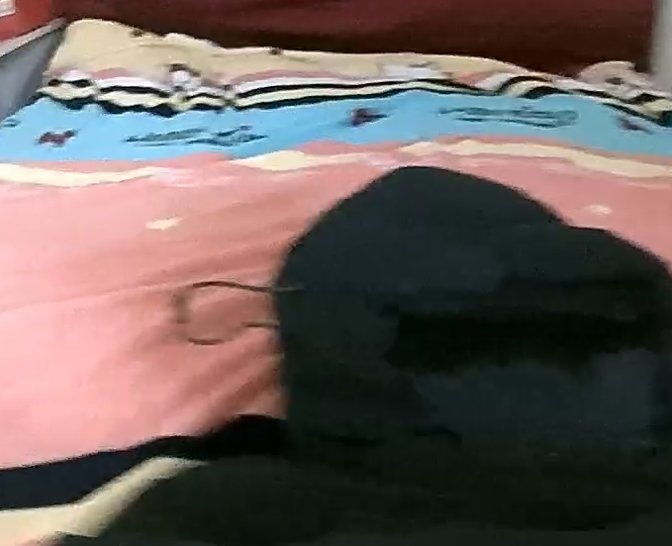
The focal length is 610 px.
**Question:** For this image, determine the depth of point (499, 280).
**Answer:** 44.6 cm.

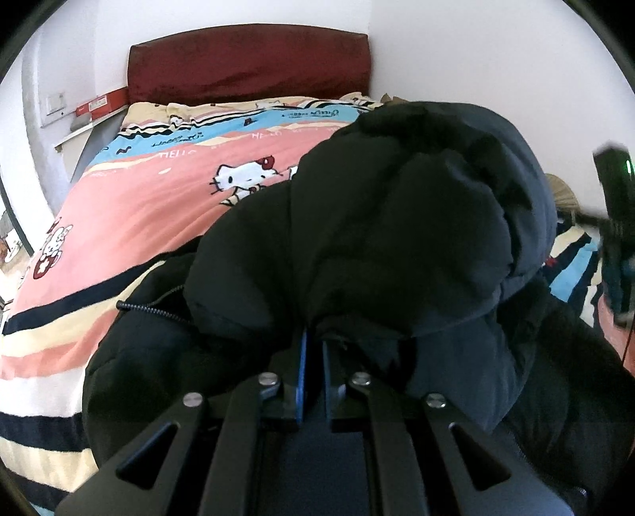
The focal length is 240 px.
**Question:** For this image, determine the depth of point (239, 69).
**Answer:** 93.3 cm.

